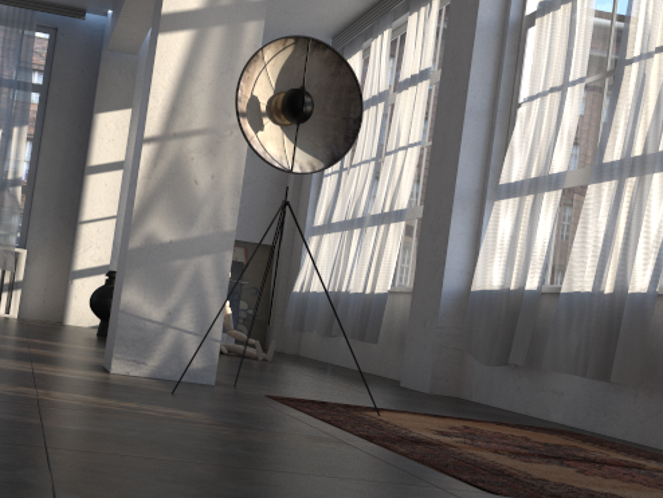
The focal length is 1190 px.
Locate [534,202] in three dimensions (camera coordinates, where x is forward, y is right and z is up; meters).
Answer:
(8.16, 1.39, 0.32)

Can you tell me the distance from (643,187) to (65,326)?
8.64 meters

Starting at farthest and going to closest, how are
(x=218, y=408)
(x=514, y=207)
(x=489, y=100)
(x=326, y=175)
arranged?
(x=326, y=175) > (x=489, y=100) > (x=514, y=207) > (x=218, y=408)

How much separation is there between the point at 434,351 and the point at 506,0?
2.82m

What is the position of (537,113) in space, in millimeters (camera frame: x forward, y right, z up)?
(8478, 1459, 960)

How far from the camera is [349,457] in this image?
3.86 meters

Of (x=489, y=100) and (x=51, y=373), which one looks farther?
(x=489, y=100)

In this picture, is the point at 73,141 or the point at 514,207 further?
the point at 73,141

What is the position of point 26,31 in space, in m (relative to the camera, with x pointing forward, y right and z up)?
(14.85, -3.83, 2.72)

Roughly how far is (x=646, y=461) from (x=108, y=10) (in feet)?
36.6

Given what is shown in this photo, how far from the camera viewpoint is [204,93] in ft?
21.9

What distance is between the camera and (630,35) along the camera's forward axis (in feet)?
23.9

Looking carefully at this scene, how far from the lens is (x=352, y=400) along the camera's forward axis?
22.8 ft

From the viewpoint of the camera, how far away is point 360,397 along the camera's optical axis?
24.1ft

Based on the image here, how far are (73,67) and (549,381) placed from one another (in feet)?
31.1

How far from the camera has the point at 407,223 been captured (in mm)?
11826

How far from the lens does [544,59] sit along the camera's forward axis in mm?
8597

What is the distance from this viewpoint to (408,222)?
38.7 ft

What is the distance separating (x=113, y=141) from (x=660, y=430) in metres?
10.0

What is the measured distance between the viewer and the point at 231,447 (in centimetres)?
367

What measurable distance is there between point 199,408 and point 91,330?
8.93m

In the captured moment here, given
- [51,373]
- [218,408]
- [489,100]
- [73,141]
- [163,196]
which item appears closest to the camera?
[218,408]

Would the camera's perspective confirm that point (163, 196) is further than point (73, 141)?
No
